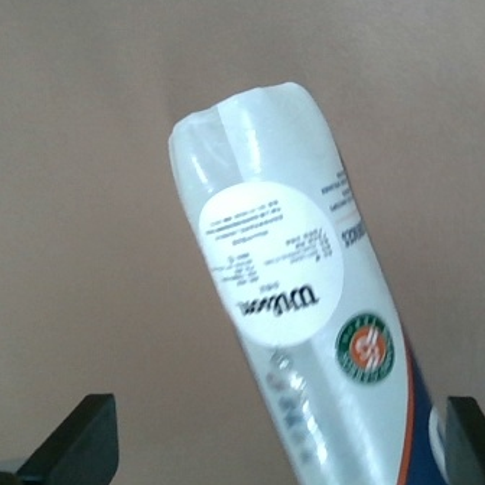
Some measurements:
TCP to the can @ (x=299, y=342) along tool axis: 65 mm
